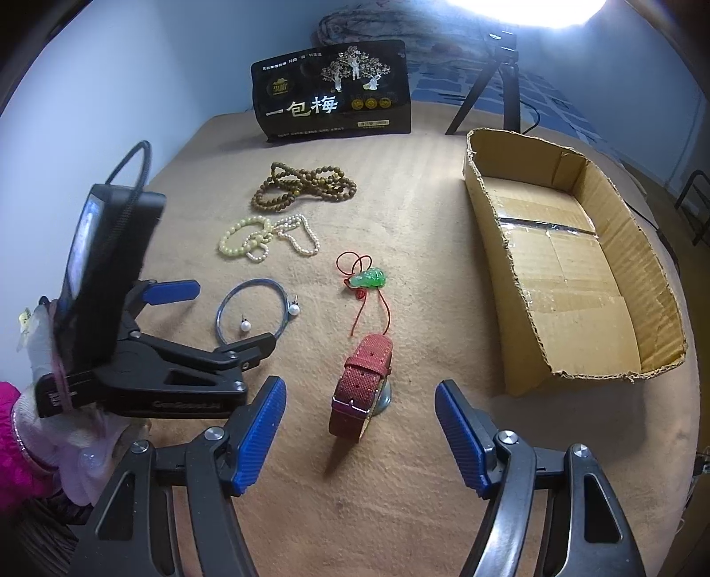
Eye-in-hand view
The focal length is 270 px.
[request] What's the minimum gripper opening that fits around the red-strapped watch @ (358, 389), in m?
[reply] 0.021 m
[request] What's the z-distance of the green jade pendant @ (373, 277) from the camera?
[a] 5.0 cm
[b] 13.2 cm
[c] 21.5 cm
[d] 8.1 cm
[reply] c
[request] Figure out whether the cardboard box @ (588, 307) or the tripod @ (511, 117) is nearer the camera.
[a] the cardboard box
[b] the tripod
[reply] a
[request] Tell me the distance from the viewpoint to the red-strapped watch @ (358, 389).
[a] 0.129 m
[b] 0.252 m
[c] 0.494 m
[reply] a
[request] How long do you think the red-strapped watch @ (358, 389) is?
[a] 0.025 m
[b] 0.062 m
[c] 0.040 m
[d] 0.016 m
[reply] b
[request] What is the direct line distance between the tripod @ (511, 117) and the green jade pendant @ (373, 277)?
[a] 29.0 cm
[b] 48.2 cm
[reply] a
